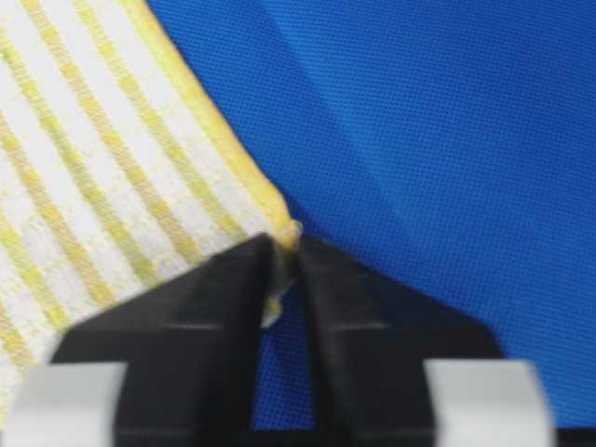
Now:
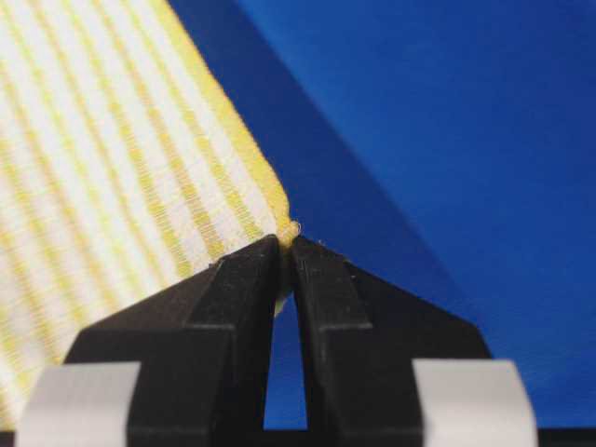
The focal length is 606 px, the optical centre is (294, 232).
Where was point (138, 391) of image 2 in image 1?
on the gripper
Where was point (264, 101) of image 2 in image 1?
[213, 26]
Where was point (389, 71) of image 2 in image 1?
out of view
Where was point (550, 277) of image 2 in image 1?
[594, 264]
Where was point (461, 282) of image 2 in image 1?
[477, 273]
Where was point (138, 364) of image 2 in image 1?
on the gripper
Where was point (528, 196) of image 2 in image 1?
[564, 152]
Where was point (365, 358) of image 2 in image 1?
on the gripper
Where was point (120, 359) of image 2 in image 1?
on the gripper
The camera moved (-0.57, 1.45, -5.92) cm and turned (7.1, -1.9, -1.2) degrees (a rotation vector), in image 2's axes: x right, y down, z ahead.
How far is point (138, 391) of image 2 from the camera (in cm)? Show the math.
In image 1: it moves with the camera, so can't triangulate
Depth ~ 7.8 cm
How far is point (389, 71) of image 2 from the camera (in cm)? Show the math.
In image 1: out of view, so can't triangulate
Depth ~ 26.2 cm
